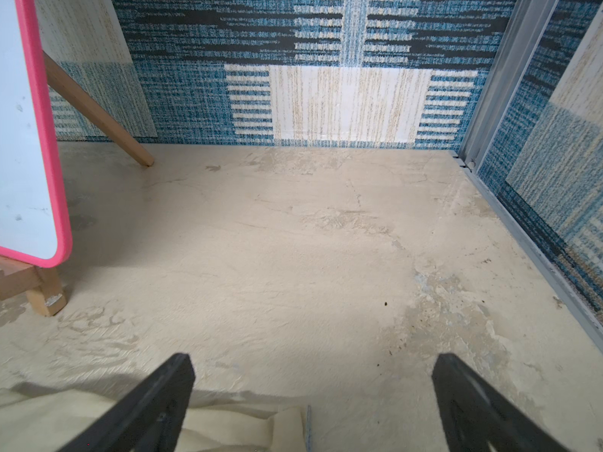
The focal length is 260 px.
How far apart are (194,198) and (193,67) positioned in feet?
0.698

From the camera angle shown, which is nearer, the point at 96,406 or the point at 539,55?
the point at 96,406

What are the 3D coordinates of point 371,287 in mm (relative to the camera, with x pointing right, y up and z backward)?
(65, -53, -234)

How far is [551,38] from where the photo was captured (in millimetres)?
303

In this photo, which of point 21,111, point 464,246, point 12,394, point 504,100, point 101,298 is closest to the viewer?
point 21,111

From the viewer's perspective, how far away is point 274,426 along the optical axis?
0.534 ft

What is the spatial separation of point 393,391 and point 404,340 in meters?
0.037

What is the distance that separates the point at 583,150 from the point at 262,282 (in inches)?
14.54

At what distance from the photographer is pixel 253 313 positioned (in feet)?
0.716

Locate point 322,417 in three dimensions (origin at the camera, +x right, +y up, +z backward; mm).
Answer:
(14, -115, -165)

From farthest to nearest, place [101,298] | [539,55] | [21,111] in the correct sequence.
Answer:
1. [539,55]
2. [101,298]
3. [21,111]

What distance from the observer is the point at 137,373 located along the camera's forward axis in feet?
0.613

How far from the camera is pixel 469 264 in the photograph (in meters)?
0.252

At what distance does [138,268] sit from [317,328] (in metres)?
0.179

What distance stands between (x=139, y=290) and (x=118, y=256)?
54 millimetres

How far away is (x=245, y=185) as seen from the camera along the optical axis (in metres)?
0.351

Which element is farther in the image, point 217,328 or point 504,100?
point 504,100

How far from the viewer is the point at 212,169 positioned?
38.0 cm

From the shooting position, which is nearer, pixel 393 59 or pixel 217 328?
pixel 217 328

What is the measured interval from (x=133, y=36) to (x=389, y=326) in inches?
19.67

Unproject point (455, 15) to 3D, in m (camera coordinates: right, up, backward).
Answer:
(0.214, 0.272, -0.343)

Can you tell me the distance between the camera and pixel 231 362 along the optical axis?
7.51 inches

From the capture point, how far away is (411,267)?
0.251m
